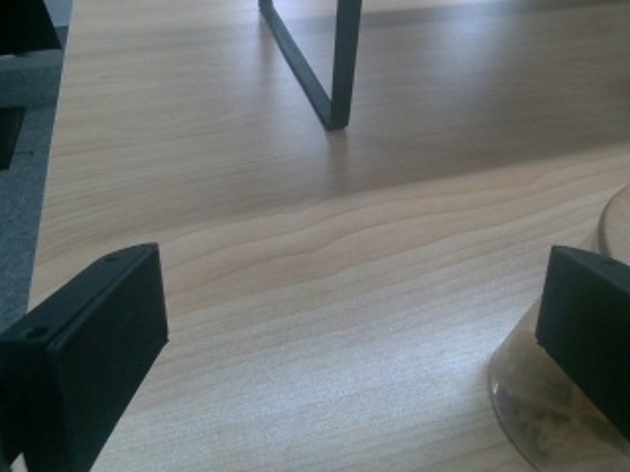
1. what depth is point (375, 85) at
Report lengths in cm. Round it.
around 30 centimeters
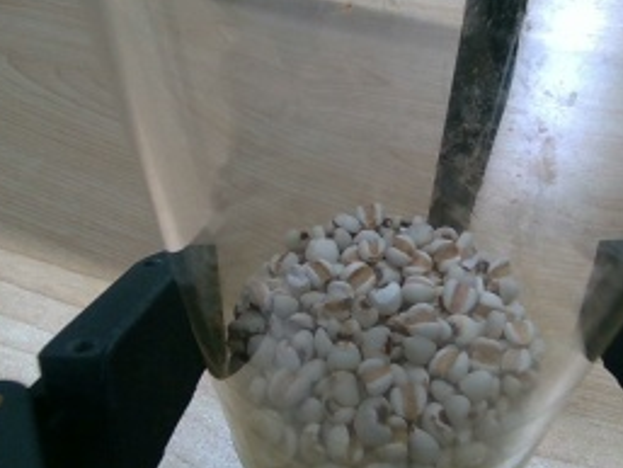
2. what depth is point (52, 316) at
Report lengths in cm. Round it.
around 17 centimeters
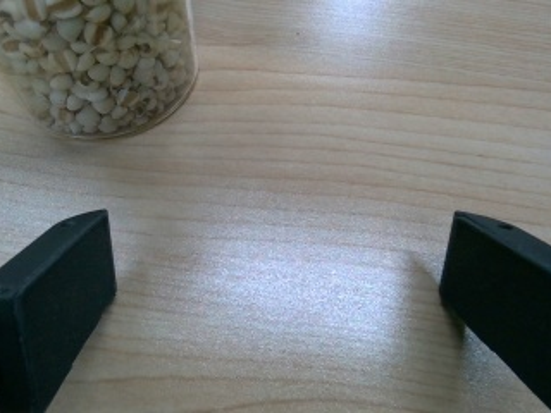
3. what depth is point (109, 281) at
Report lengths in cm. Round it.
around 9 centimeters
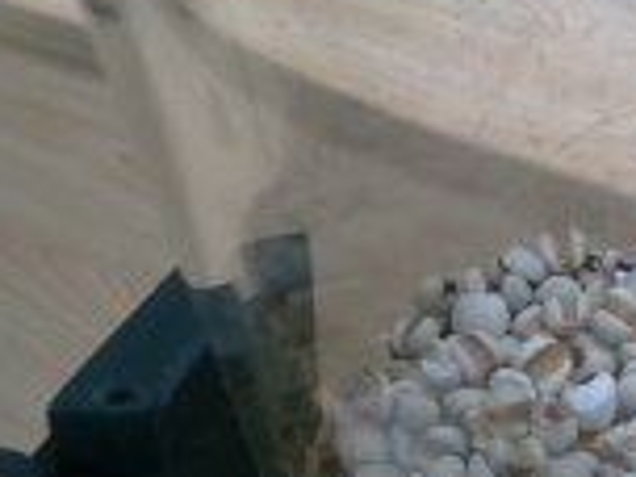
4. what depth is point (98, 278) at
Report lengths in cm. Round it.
around 37 centimeters
